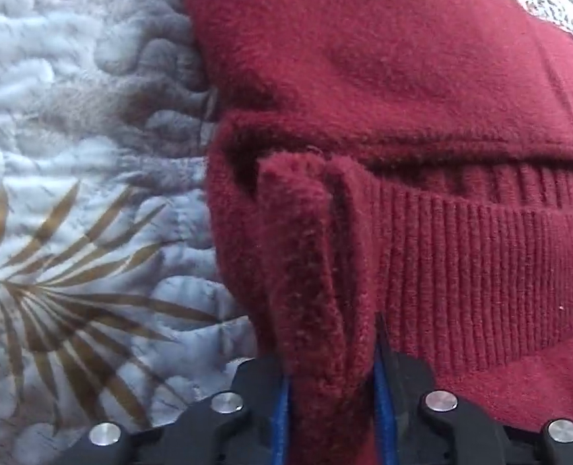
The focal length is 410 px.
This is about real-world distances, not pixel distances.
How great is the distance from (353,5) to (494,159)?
10.3 cm

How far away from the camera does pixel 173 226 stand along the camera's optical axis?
141mm

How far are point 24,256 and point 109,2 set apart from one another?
0.331 feet

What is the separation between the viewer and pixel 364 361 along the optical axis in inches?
3.91

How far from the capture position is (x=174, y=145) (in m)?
0.14

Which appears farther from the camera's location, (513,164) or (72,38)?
(513,164)

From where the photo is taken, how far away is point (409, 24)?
16.2cm

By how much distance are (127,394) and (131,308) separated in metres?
0.03

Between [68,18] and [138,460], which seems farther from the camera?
[68,18]

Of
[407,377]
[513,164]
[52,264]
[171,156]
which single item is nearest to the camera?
[407,377]

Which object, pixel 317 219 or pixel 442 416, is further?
pixel 317 219

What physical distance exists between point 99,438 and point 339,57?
146mm

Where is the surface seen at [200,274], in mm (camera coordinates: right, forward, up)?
(-31, 145, -15)

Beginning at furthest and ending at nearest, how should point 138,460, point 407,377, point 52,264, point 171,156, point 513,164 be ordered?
point 513,164 > point 171,156 > point 52,264 > point 407,377 > point 138,460

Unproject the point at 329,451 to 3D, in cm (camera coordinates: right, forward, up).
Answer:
(1.0, 10.1, -6.1)

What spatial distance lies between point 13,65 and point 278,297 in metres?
0.12

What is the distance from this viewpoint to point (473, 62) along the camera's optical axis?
0.18 meters

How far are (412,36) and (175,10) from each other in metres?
0.10

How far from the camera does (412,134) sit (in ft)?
0.52

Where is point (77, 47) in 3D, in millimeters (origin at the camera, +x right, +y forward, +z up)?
(-80, 125, 67)

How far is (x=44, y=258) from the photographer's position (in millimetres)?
114

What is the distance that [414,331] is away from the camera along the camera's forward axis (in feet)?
0.51

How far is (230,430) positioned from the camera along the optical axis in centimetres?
7.3
